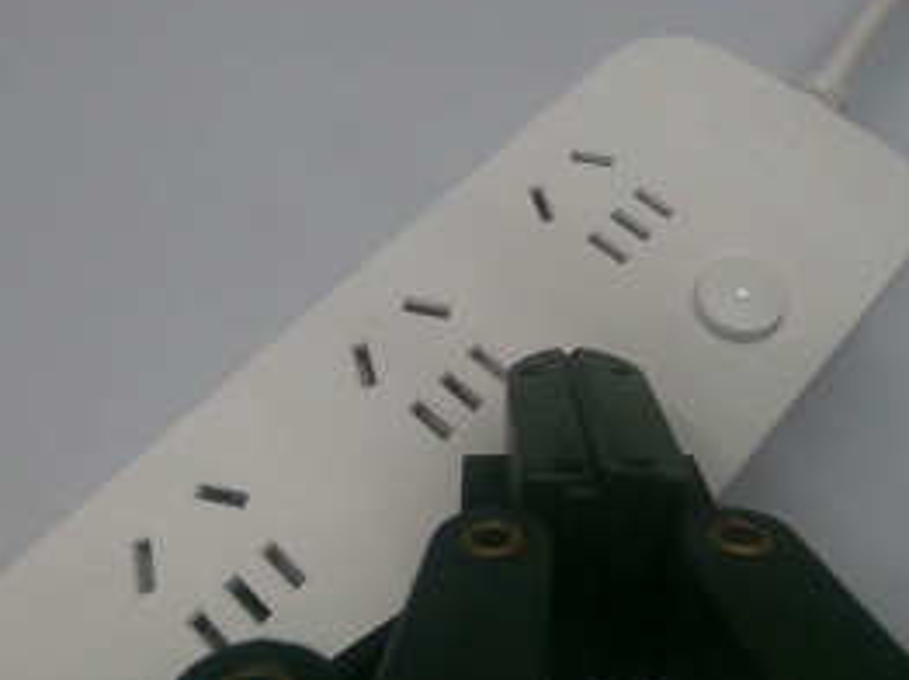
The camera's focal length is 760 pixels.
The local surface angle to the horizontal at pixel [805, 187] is 0 degrees.
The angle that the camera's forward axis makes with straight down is 28 degrees.
